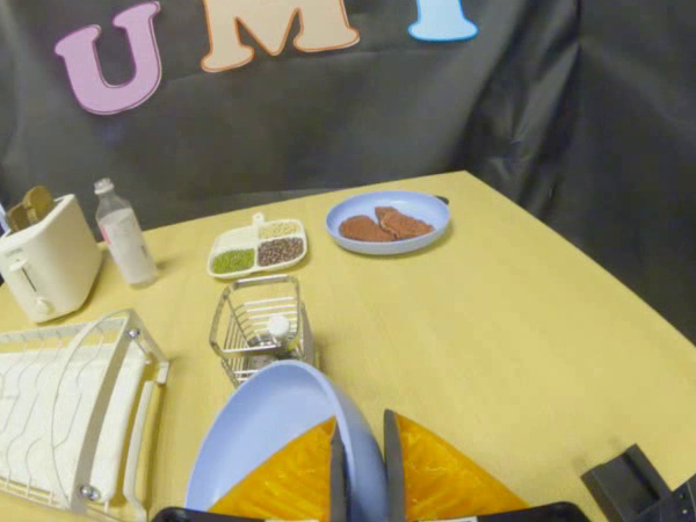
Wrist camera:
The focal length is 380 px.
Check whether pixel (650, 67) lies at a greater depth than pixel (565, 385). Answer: yes
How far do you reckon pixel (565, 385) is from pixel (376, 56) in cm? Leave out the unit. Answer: 77.4
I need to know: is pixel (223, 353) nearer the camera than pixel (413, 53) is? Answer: yes
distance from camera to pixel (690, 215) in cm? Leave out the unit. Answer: 56.7
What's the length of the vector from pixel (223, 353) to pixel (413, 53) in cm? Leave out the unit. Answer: 77.0
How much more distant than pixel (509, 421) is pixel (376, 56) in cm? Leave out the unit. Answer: 40.8
